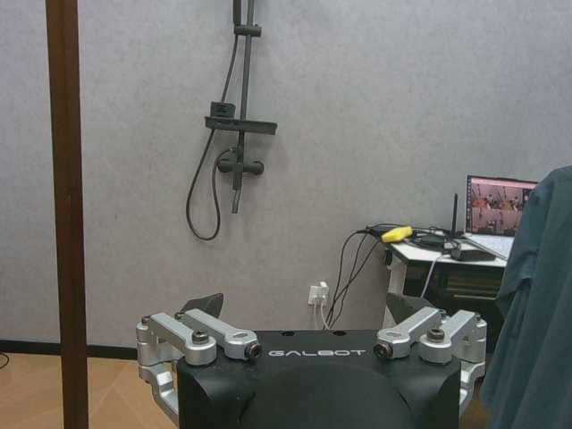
Can you tell if pixel (89, 72) is more than 0.6 m away from the camera?
[1] No
[2] Yes
[2]
If I'm looking through this camera, how far away is the rack post at (67, 206)?
[1] 1.16 m
[2] 0.73 m
[2]
Please report the distance between the lens and pixel (119, 407).
[1] 0.63 m
[2] 1.37 m
[3] 2.97 m
[2]
how far away is pixel (103, 199) from the camera in this shot
[1] 1.53 m
[2] 2.80 m
[1]
Give me the range from the camera to pixel (374, 105).
[1] 1.49 m
[2] 2.42 m
[3] 3.93 m
[1]
What's the range from the camera to pixel (486, 160)?
[1] 0.79 m
[2] 1.54 m
[3] 0.21 m
[4] 0.41 m
[2]
